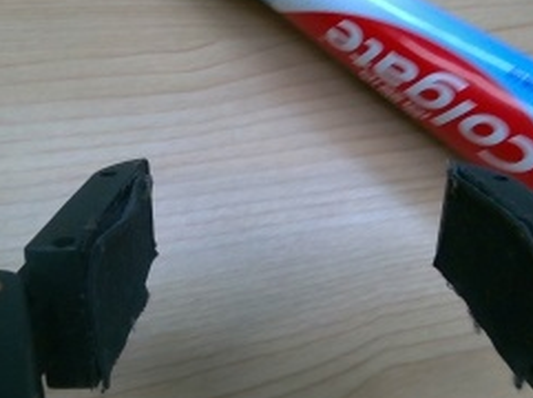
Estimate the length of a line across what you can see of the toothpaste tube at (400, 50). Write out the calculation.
Real span ≈ 2.9 cm
Opposite edges: (379, 91), (426, 3)
Apparent span = sqrt((426 - 379)^2 + (91 - 3)^2) = 100 px
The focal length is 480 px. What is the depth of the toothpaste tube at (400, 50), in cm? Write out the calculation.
Depth = focal length * real span / apparent span = 480 * 2.9 / 100 = 13.9 cm
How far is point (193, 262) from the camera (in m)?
0.139
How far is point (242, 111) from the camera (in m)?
0.166
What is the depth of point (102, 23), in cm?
18.2
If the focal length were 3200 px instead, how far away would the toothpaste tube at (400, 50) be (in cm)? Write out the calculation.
Depth = focal length * real span / apparent span = 3200 * 2.9 / 100 = 92.8 cm
